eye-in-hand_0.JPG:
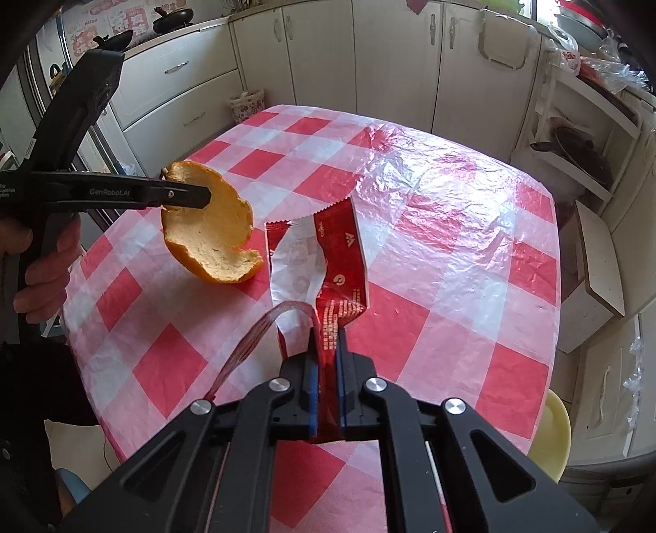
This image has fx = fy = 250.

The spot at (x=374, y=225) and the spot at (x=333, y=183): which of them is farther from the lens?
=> The spot at (x=333, y=183).
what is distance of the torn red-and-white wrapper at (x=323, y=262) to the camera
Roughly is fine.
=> 15 cm.
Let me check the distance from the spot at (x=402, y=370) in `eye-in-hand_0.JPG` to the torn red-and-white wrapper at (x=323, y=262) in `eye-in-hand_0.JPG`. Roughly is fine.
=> 8 cm.
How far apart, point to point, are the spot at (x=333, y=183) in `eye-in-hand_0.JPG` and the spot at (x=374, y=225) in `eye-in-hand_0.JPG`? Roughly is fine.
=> 7 cm.
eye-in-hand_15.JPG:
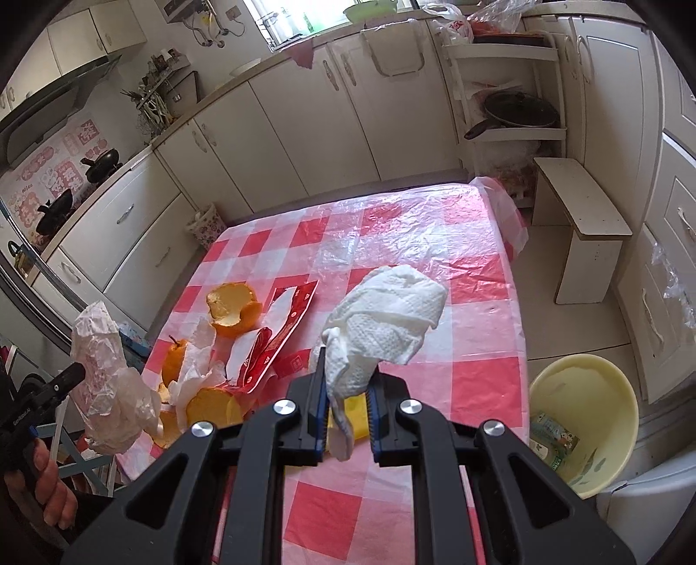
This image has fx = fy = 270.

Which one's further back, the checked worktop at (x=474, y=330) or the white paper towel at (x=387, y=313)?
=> The checked worktop.
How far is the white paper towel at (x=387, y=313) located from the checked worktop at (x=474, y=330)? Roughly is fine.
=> 14 cm.
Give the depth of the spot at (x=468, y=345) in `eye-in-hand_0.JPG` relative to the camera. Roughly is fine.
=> 15 cm.
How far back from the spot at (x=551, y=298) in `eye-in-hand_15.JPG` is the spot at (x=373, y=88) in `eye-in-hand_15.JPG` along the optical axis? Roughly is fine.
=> 19 cm.
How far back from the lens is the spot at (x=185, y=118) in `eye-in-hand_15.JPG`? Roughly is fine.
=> 94 cm.
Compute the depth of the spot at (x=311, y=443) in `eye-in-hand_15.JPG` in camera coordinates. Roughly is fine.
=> 7 cm.
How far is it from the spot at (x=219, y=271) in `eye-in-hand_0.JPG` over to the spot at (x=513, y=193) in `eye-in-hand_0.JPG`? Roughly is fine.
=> 31 cm.
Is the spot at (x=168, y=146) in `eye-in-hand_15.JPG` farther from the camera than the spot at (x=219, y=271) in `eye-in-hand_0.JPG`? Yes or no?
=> Yes.
